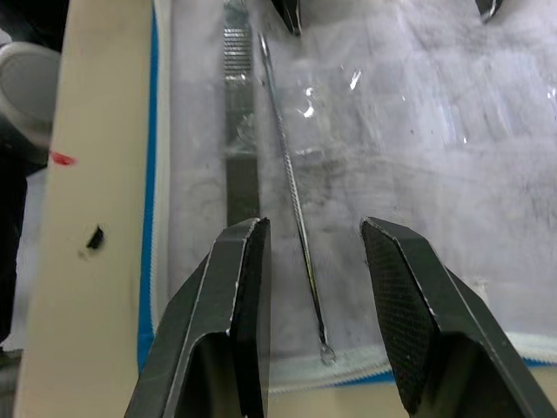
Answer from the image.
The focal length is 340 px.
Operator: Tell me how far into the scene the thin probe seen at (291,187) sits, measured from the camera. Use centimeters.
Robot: 11.4 cm or so.
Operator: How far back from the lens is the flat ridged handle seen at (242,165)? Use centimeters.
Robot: It's about 11.5 cm away.
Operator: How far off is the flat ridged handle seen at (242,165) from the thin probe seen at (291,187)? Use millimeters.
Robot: Roughly 18 mm in a straight line.
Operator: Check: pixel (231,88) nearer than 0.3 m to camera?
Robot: Yes.
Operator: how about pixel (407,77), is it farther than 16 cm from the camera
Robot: No.
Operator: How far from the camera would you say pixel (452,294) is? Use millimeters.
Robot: Estimated at 62 mm.
